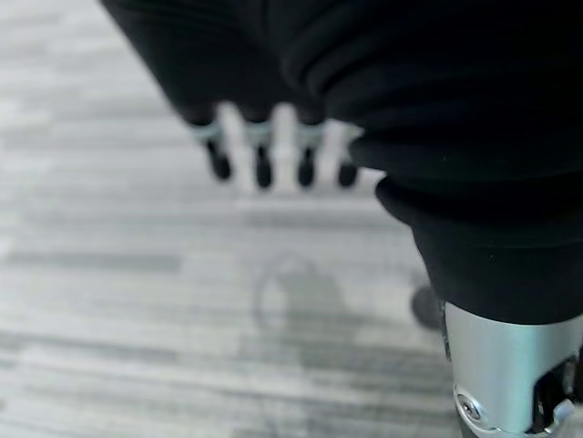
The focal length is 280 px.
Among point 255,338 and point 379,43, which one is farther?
point 255,338

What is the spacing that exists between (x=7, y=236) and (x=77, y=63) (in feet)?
1.487

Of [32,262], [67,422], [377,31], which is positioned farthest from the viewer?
[32,262]

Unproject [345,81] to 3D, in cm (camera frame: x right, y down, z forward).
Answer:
(1.2, -3.9, 7.2)

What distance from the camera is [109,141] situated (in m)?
0.565

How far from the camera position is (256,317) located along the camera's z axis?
0.394 metres

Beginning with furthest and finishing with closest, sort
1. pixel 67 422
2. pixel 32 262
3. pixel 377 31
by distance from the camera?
pixel 32 262
pixel 67 422
pixel 377 31

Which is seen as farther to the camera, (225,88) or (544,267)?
(225,88)

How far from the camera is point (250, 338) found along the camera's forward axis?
38.4 centimetres

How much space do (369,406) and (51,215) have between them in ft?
1.958

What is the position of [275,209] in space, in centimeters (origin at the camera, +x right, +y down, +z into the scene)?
(-3.6, -4.2, 45.8)

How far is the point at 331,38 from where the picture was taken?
0.066m

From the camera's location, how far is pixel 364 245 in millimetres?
418

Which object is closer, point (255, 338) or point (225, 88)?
point (225, 88)

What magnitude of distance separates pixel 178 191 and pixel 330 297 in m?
0.318

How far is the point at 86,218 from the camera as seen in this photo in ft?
1.625

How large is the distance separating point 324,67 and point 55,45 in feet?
3.310

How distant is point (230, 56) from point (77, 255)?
508 mm

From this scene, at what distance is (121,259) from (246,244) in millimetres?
203

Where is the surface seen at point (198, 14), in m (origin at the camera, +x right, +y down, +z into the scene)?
(-0.029, -0.065, 0.084)

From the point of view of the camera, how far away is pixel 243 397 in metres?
0.358

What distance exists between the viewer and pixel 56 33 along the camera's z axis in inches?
29.38

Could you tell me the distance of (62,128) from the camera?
1.958 ft
